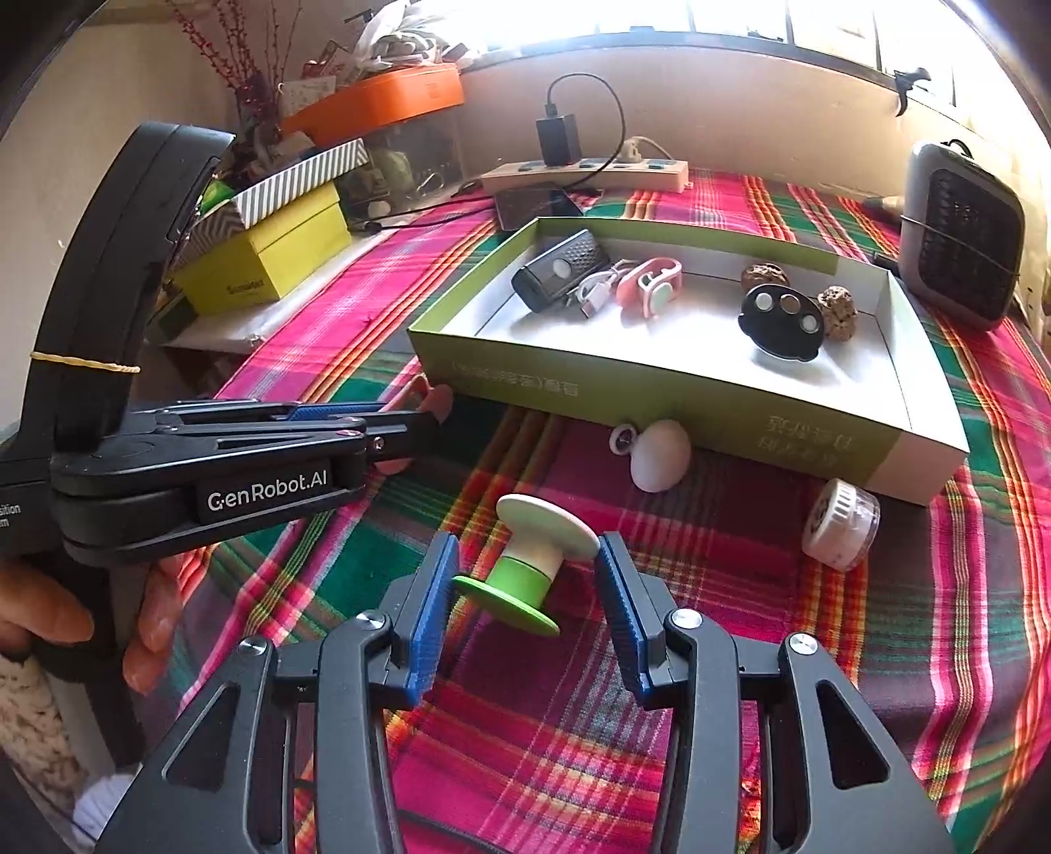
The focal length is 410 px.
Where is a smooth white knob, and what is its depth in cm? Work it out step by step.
Location: (656, 453)
Endpoints: (661, 420), (661, 492)
Size in pixels = 492 - 420 = 72 px
Physical size ≈ 2.4 cm
Distance = focal length · physical size / size in pixels = 410 · 2.4 / 72 = 13.7 cm
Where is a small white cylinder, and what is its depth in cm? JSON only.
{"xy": [841, 521], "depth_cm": 9.1}
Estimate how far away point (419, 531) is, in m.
0.149
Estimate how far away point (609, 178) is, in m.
0.378
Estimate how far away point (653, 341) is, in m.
0.192
